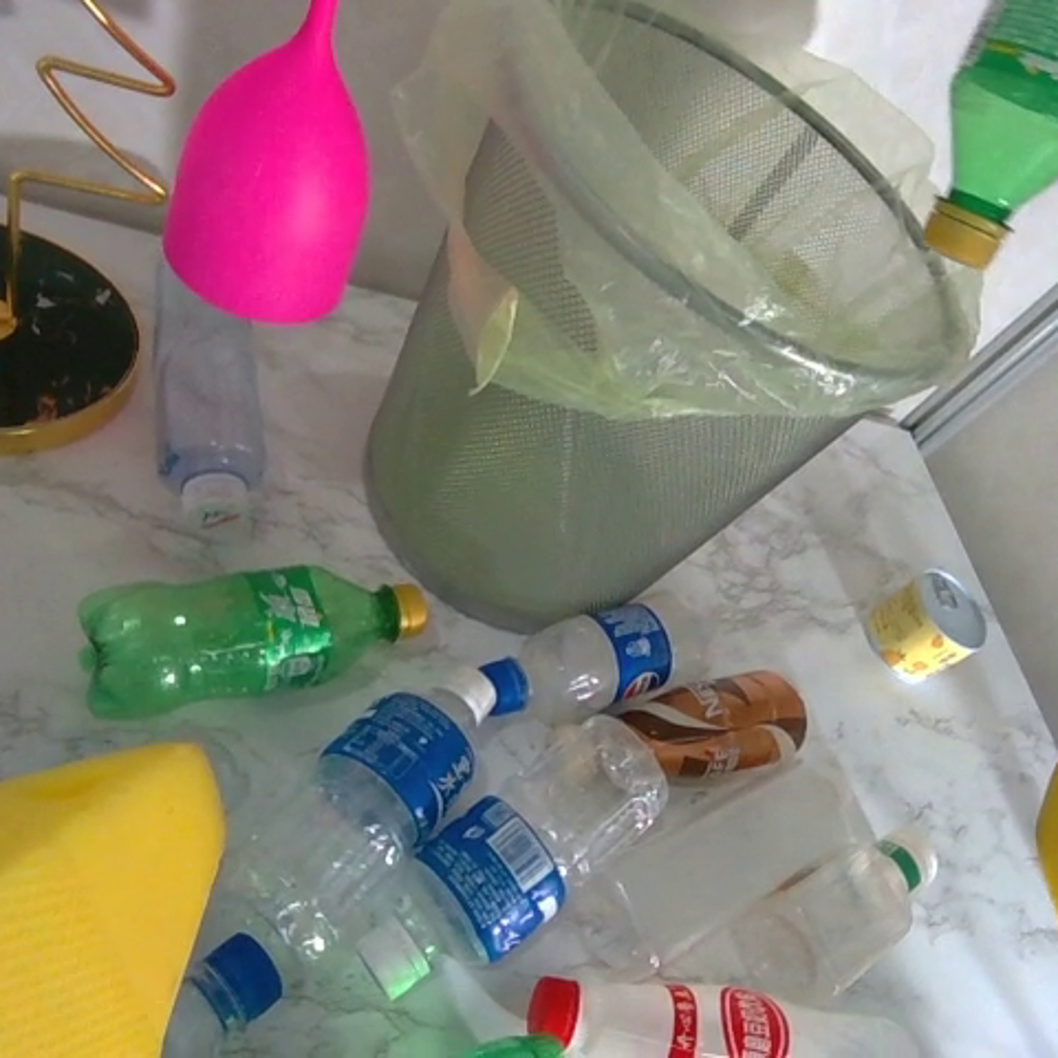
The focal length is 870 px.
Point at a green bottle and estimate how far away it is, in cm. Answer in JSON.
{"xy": [267, 629], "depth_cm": 40.1}
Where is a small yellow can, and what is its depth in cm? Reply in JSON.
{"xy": [929, 627], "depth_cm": 67.9}
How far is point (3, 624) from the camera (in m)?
0.399
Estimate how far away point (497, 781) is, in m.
0.479
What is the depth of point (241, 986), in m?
0.336
